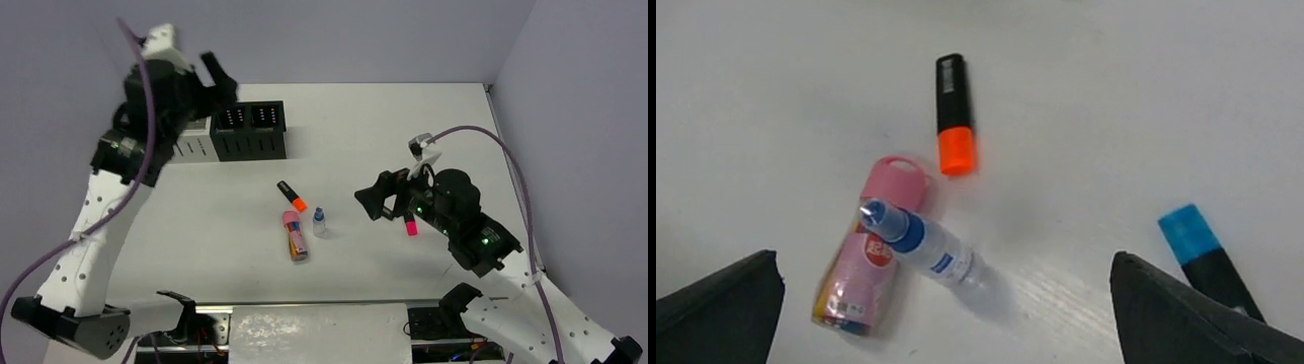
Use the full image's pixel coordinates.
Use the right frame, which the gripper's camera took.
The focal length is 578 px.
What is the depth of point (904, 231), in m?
0.314
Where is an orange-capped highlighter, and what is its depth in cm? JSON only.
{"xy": [954, 114], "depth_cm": 44.0}
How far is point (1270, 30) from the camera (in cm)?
39.0
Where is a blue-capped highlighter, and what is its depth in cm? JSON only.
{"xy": [1203, 257], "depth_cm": 33.8}
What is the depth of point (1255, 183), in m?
0.358
